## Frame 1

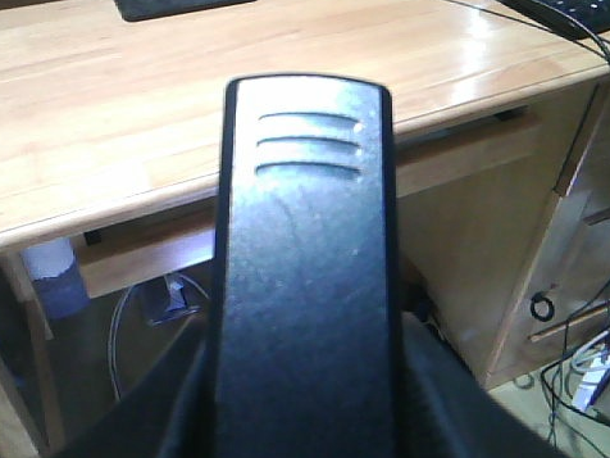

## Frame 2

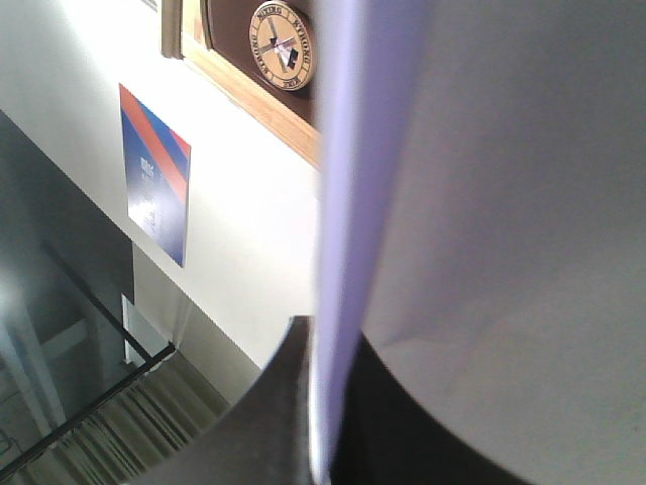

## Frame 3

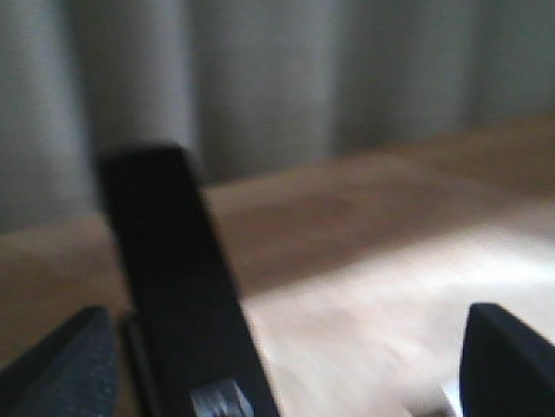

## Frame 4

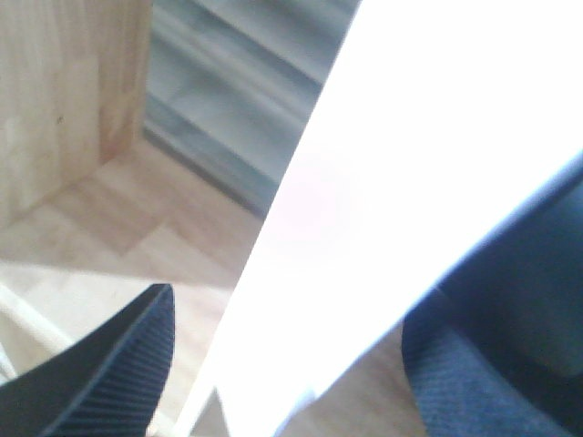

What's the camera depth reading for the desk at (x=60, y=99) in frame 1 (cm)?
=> 61.3 centimeters
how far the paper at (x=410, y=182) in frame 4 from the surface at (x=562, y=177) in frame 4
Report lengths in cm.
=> 2.4 centimeters
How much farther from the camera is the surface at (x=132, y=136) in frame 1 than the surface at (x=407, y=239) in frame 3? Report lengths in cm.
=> 24.0 centimeters
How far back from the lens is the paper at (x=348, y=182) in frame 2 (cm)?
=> 8.8 centimeters
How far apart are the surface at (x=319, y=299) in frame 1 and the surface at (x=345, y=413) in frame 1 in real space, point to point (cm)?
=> 1.8 centimeters
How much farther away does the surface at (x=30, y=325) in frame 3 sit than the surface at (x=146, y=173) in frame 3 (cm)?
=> 5.1 centimeters
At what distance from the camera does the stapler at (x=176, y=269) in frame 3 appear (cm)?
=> 21.0 centimeters
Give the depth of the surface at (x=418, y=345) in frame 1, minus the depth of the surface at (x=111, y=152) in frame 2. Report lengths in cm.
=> -154.7 centimeters
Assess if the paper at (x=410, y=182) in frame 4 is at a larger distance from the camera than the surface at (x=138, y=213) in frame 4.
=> No
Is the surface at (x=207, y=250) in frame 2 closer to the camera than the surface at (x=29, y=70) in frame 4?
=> No
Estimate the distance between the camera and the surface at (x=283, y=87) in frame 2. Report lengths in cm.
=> 99.2 centimeters
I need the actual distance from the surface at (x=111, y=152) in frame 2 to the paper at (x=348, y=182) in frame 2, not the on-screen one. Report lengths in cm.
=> 172.7 centimeters
